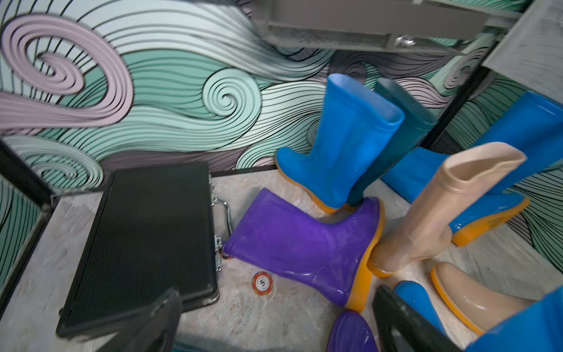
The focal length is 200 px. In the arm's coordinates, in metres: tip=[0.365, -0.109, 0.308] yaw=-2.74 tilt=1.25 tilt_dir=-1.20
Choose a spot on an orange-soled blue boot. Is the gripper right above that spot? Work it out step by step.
Orange-soled blue boot: at (362, 119)
Where the gripper would land: below the picture
Gap right in the picture ≈ 0.148 m
Gap up in the picture ≈ 0.266 m
Picture right, in the arm's axes = (cos(yaw), sin(yaw)) = (cos(-2.74), sin(-2.74)) = (-0.920, -0.391)
Picture up, in the arm's axes = (-sin(yaw), cos(yaw)) = (0.391, -0.920)
Move = gap right × picture right + gap up × picture up = 0.148 × (-0.920, -0.391) + 0.266 × (0.391, -0.920) = (-0.032, -0.303) m
New position = tip + move = (0.365, -0.109) + (-0.032, -0.303) = (0.333, -0.412) m
Distance to move = √((-0.032)² + (-0.303)²) = 0.305 m
Lined up (within 0.02 m)? 0.305 ≥ 0.02, so no
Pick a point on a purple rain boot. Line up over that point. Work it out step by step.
Purple rain boot: at (315, 253)
Where the gripper would land: below the picture
Gap right in the picture ≈ 0.100 m
Gap up in the picture ≈ 0.146 m
Picture right, in the arm's axes = (cos(yaw), sin(yaw)) = (cos(-2.74), sin(-2.74)) = (-0.920, -0.391)
Picture up, in the arm's axes = (-sin(yaw), cos(yaw)) = (0.391, -0.920)
Move = gap right × picture right + gap up × picture up = 0.100 × (-0.920, -0.391) + 0.146 × (0.391, -0.920) = (-0.035, -0.173) m
New position = tip + move = (0.365, -0.109) + (-0.035, -0.173) = (0.330, -0.282) m
Distance to move = √((-0.035)² + (-0.173)²) = 0.177 m
Lined up to begin with (within 0.02 m)? 0.177 ≥ 0.02, so no
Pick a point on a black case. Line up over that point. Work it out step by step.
Black case: at (149, 250)
Where the gripper would land: below the picture
Gap right in the picture ≈ -0.196 m
Gap up in the picture ≈ 0.127 m
Picture right, in the arm's axes = (cos(yaw), sin(yaw)) = (cos(-2.74), sin(-2.74)) = (-0.920, -0.391)
Picture up, in the arm's axes = (-sin(yaw), cos(yaw)) = (0.391, -0.920)
Move = gap right × picture right + gap up × picture up = -0.196 × (-0.920, -0.391) + 0.127 × (0.391, -0.920) = (0.230, -0.040) m
New position = tip + move = (0.365, -0.109) + (0.230, -0.040) = (0.595, -0.149) m
Distance to move = √(0.230² + (-0.040)²) = 0.233 m
Lined up to begin with (within 0.02 m)? 0.233 ≥ 0.02, so no
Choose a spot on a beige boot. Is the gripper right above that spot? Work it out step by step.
Beige boot: at (468, 174)
Where the gripper would land: below the picture
Gap right in the picture ≈ 0.264 m
Gap up in the picture ≈ 0.159 m
Picture right, in the arm's axes = (cos(yaw), sin(yaw)) = (cos(-2.74), sin(-2.74)) = (-0.920, -0.391)
Picture up, in the arm's axes = (-sin(yaw), cos(yaw)) = (0.391, -0.920)
Move = gap right × picture right + gap up × picture up = 0.264 × (-0.920, -0.391) + 0.159 × (0.391, -0.920) = (-0.181, -0.250) m
New position = tip + move = (0.365, -0.109) + (-0.181, -0.250) = (0.184, -0.359) m
Distance to move = √((-0.181)² + (-0.250)²) = 0.309 m
Lined up (within 0.02 m)? 0.309 ≥ 0.02, so no
